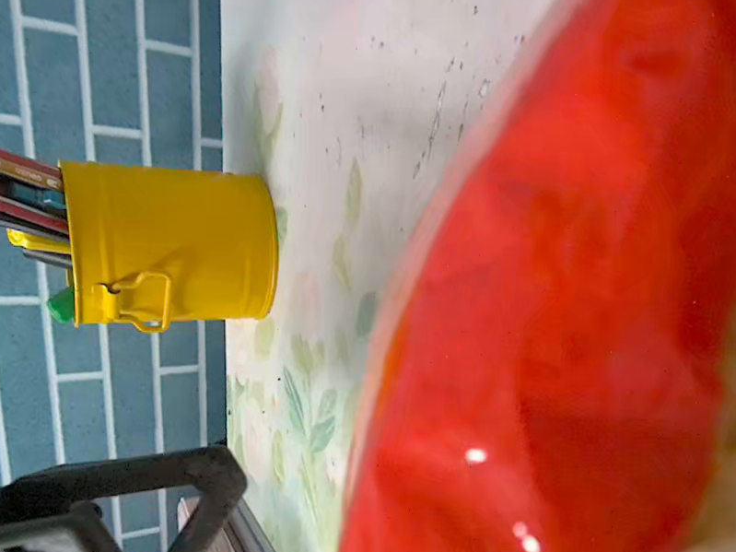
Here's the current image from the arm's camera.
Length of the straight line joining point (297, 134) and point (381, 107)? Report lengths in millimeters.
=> Estimated: 101 mm.
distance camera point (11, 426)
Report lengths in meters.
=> About 0.545 m from the camera.
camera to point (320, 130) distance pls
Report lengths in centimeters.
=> Close to 34.7 cm.
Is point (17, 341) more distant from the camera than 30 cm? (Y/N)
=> Y
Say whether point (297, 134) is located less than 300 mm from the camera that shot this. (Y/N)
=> N
